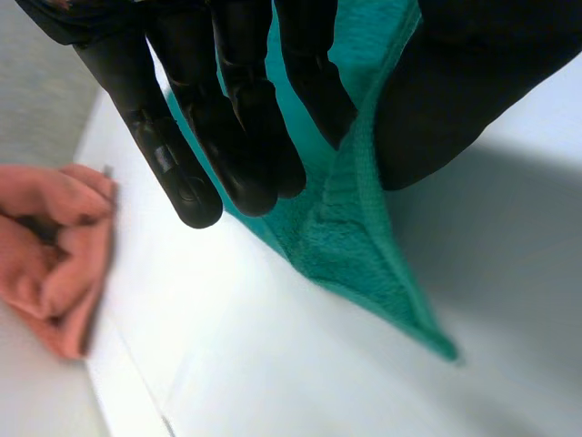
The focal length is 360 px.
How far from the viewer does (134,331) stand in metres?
0.35

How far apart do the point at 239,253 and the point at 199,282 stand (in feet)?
0.17

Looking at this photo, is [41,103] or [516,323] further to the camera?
[41,103]

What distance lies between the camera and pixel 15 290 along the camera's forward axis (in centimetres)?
39.8

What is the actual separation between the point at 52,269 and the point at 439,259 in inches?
17.15

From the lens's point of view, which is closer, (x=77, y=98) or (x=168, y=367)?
(x=168, y=367)

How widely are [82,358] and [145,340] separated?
0.466 feet

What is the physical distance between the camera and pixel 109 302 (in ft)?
1.31

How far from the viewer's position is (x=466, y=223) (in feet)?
0.55

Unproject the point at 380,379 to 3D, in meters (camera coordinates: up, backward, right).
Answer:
(-0.078, -0.177, 0.044)

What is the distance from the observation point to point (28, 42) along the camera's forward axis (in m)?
0.56

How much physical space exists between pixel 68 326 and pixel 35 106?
0.41 metres

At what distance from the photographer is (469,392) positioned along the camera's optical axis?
151 mm

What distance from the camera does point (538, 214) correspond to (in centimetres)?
14.9

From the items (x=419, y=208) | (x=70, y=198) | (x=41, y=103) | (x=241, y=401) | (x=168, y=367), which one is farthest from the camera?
(x=41, y=103)

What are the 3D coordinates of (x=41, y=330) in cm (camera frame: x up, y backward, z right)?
(-13.0, -42.0, -29.7)

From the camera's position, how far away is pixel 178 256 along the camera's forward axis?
32.1 cm
